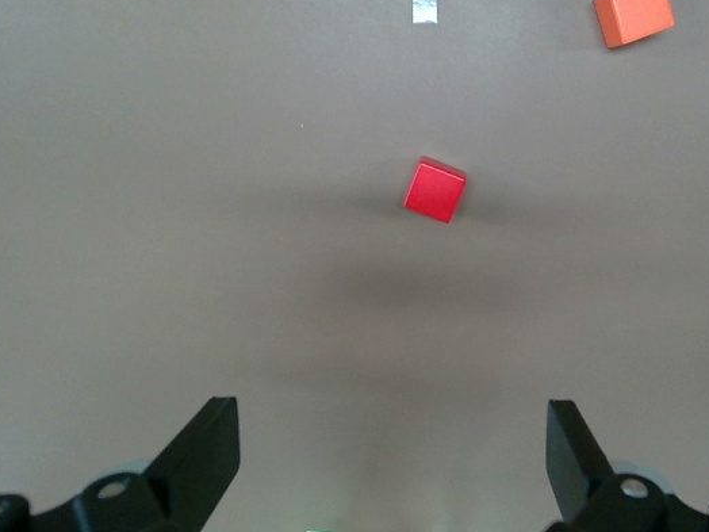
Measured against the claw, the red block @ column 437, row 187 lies right.
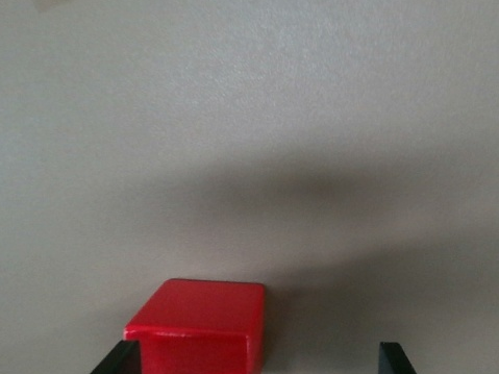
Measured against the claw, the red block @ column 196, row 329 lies left.
